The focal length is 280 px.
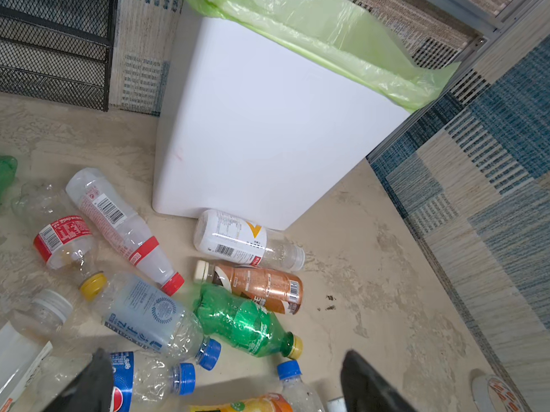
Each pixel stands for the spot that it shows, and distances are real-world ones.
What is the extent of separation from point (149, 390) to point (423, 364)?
1.637ft

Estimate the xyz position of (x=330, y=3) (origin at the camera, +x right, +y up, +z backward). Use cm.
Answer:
(7.9, 28.6, -44.0)

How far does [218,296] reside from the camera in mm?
365

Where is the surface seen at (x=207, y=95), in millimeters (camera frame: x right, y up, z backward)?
(-73, 109, -288)

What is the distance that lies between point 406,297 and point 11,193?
0.73 metres

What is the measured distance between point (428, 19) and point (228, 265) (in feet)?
2.05

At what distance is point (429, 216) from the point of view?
82.9cm

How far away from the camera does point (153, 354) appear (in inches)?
11.66

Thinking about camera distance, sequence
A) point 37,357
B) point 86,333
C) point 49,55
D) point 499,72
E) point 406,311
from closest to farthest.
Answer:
point 37,357 → point 86,333 → point 49,55 → point 406,311 → point 499,72

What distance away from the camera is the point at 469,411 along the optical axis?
1.840 ft

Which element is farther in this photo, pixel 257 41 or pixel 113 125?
pixel 113 125

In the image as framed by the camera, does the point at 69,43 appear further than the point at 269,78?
Yes

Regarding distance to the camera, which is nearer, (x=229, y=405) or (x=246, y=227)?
(x=229, y=405)

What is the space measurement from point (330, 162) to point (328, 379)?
0.30m

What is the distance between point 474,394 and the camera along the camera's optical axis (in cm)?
59.0

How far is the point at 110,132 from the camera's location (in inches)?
18.96

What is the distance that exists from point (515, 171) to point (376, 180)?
28.2 cm

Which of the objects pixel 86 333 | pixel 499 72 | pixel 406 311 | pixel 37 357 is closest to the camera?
pixel 37 357

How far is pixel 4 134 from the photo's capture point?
380 millimetres

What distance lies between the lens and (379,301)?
59.4cm

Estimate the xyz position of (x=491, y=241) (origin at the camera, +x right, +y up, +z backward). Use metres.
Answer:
(0.475, -0.074, -0.720)

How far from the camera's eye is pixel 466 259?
75.7 cm

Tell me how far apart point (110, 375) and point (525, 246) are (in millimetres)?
816
